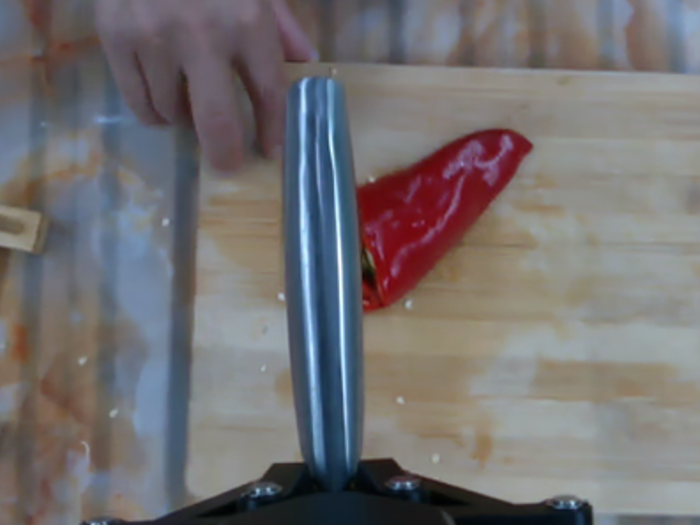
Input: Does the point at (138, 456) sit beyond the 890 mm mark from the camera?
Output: no
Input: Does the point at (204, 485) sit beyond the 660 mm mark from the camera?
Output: no
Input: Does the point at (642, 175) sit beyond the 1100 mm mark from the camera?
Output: no
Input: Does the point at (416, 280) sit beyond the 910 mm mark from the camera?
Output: no
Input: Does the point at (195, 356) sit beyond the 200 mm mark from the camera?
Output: yes
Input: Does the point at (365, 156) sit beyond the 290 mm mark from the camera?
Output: yes
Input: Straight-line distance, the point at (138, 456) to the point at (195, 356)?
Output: 64 mm
